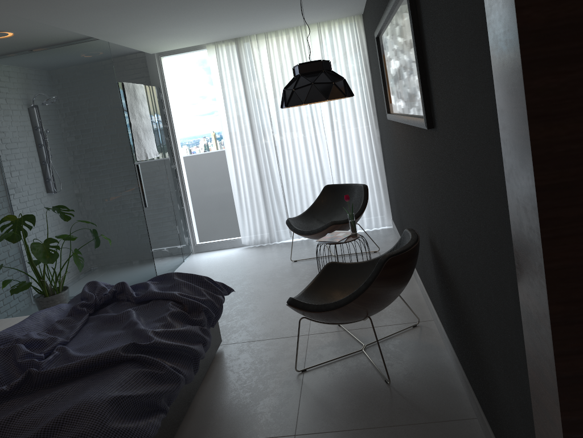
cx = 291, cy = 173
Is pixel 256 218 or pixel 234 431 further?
pixel 256 218

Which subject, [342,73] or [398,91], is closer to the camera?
[398,91]

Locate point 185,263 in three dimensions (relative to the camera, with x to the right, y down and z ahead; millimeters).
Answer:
(-1241, 1052, 5909)

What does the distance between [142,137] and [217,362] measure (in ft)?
9.14

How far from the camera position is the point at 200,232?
6.36 metres

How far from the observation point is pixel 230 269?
536 cm

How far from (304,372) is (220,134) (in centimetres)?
371

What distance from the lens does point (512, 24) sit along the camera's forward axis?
0.56 m

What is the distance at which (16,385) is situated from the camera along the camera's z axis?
219 centimetres

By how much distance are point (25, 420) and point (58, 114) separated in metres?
3.62

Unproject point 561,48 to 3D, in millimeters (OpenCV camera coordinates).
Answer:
(293, -136, 546)

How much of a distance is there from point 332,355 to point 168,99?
4020mm

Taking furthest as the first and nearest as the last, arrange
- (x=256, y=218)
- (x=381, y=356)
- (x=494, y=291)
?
(x=256, y=218) > (x=381, y=356) > (x=494, y=291)

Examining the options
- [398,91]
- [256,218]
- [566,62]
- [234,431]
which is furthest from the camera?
[256,218]

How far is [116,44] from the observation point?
4998 millimetres

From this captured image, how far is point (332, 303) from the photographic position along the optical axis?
9.04 feet

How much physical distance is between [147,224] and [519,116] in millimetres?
4865

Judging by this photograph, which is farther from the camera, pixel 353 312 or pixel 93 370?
pixel 353 312

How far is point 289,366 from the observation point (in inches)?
121

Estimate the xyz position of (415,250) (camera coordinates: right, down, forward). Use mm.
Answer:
(702, 428, 2838)

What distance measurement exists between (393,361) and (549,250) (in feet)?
8.47

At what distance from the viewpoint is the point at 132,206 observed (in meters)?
5.08

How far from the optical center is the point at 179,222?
6031mm
